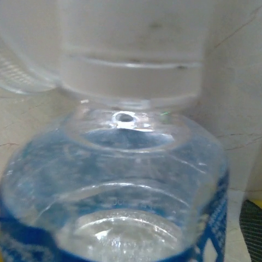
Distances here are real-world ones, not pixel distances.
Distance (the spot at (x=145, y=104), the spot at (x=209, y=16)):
3.4 cm
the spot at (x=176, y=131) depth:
7.7 cm
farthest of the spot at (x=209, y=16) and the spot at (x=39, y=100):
the spot at (x=39, y=100)
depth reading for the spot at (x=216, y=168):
7.9 cm
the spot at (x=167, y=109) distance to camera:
7.7 cm
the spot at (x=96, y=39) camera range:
7.8 cm
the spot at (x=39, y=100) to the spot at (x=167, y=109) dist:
5.9 cm
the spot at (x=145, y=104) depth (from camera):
7.6 cm
